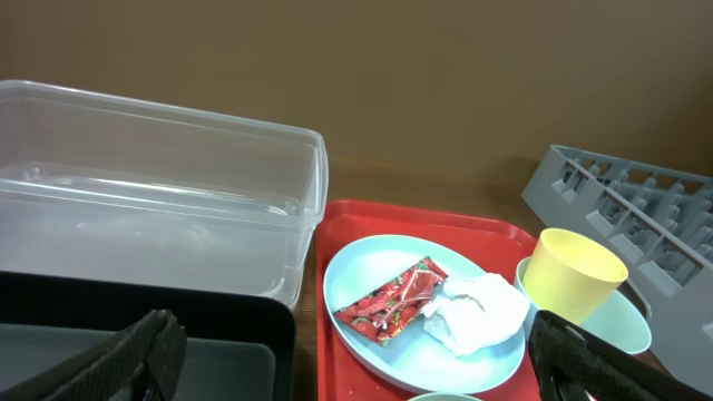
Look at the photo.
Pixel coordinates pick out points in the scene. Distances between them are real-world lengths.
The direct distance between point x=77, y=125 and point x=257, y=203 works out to 0.20 metres.
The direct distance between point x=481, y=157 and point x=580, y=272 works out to 0.39 metres.
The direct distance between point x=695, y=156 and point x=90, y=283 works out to 0.98 metres.
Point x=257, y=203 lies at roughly 0.43 metres from the camera.
